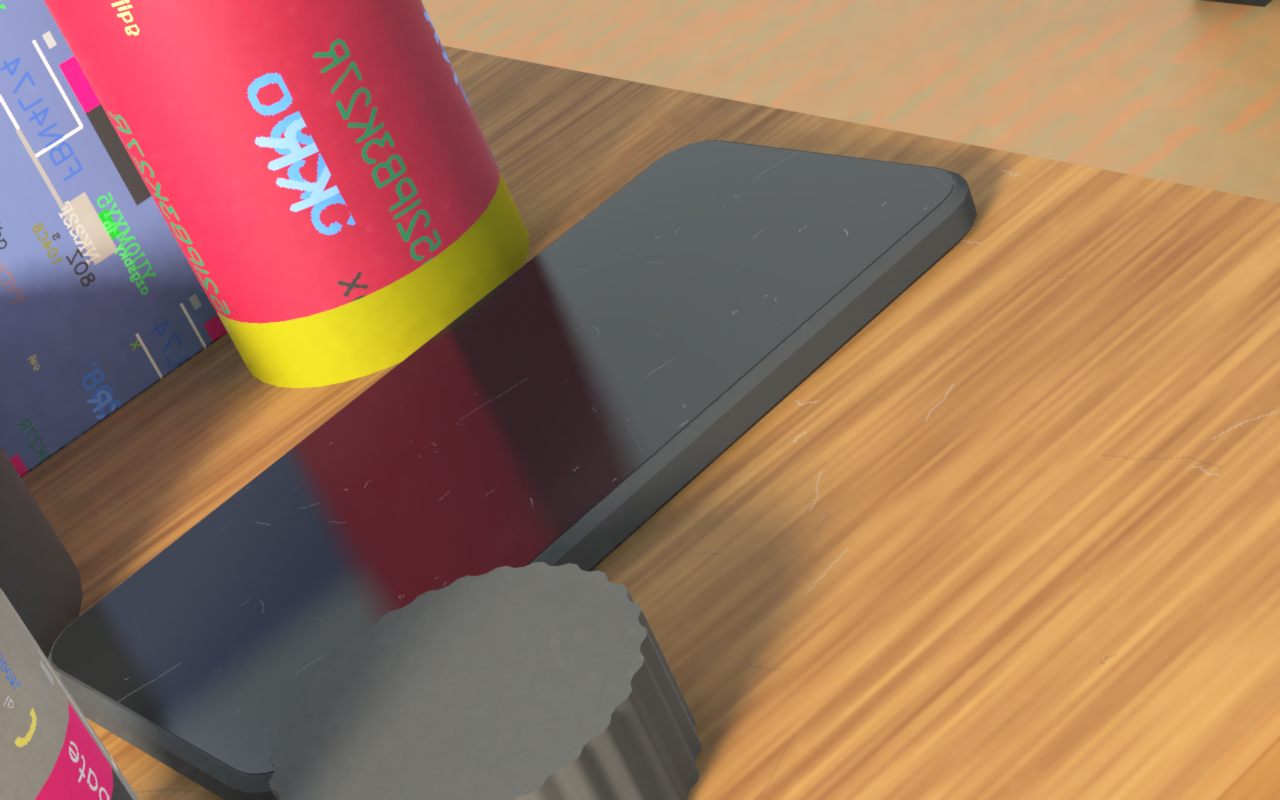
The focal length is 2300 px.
Find the depth of the phone at pixel (511, 436). [centimetres] Roughly is fine. Number only. Answer: 37
Is it the case that the spot at pixel (84, 89) is closer to the camera than the spot at pixel (1273, 448)? Answer: No.
how far away is the spot at pixel (285, 755) from the camera in this shot
[centimetres] Roughly is fine. Number only. Answer: 30
camera to the spot at pixel (223, 630) distance pls
[centimetres] Roughly is fine. Number only. Answer: 35
